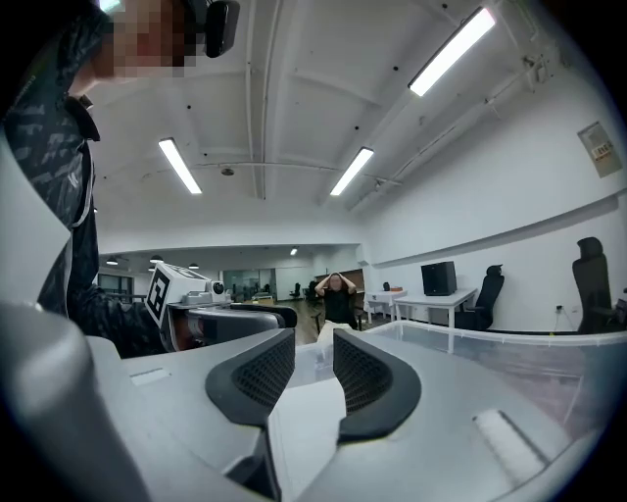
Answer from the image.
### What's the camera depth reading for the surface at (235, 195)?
340 cm.

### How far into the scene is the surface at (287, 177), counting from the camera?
307 cm.

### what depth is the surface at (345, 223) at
420 cm.

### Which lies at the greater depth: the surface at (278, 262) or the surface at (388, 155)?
The surface at (278, 262).

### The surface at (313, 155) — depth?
250 cm.

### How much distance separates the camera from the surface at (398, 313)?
216 cm.

